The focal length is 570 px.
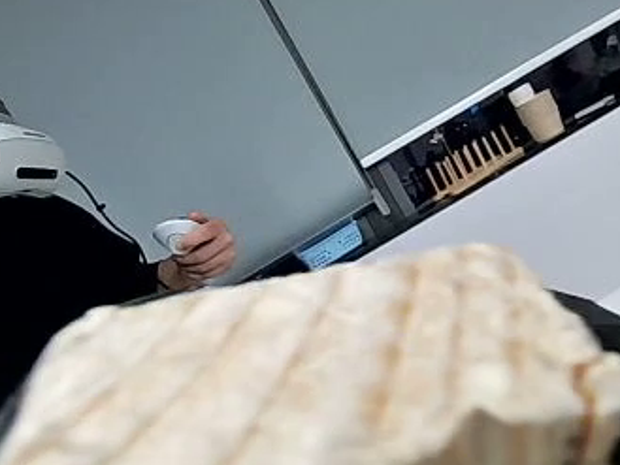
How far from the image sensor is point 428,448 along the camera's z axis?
0.182 ft

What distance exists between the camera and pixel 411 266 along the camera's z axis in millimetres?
75

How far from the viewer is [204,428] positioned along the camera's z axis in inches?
2.40

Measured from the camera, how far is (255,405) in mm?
62

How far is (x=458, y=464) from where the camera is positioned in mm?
57

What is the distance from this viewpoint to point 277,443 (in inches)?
2.30

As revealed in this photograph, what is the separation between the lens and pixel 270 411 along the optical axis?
0.202 ft
